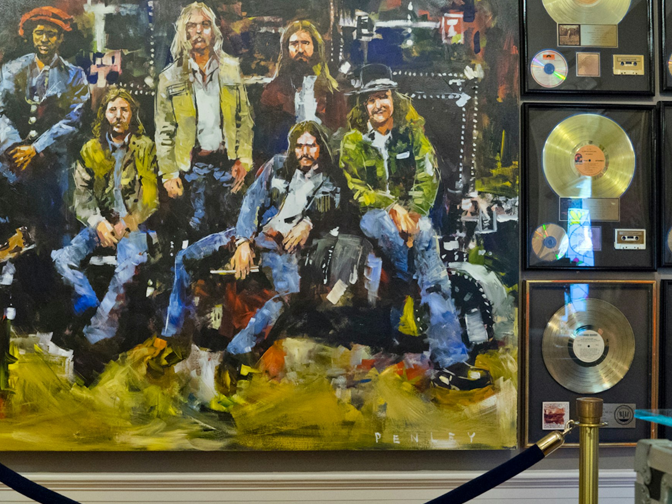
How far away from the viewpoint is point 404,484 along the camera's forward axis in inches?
124

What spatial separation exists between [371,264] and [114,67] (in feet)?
3.82

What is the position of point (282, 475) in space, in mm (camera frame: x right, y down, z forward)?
(-198, 814, 3066)

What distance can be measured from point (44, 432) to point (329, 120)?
1516mm

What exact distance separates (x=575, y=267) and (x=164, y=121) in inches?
62.6

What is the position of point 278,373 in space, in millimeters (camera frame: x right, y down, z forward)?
(-208, 438, 3059)

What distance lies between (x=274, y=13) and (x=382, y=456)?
1656mm

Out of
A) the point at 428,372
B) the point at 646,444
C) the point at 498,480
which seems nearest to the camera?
the point at 646,444

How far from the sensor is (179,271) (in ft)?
9.94

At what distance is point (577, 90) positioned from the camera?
332 centimetres

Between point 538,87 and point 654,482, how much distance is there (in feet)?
5.58

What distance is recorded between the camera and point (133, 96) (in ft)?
10.0

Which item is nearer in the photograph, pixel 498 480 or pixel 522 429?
pixel 498 480

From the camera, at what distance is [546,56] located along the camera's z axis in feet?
10.9

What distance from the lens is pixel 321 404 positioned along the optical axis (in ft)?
10.1

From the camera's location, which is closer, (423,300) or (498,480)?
(498,480)

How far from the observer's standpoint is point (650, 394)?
330 cm

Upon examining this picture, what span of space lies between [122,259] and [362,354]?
3.04ft

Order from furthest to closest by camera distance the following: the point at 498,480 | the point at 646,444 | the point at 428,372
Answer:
1. the point at 428,372
2. the point at 498,480
3. the point at 646,444

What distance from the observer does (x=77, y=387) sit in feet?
9.66

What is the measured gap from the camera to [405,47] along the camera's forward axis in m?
3.21

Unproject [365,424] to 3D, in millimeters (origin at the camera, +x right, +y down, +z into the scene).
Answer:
(100, 626, 3092)
